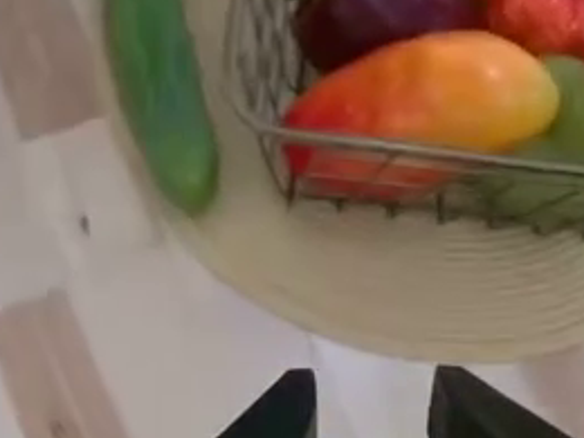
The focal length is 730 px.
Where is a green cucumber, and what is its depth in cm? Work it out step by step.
Pixel: (147, 28)
Edge pixels: (110, 69), (193, 49)
Size in the image = √((193 - 110)² + (69 - 49)²) = 85 px
True size ≈ 4.0 cm
Depth = focal length · true size / size in the image = 730 · 4.0 / 85 = 34.4 cm
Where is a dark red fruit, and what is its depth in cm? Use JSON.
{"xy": [380, 1], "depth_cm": 32.8}
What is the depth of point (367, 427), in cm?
34.3
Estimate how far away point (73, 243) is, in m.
0.348
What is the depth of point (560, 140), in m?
0.312
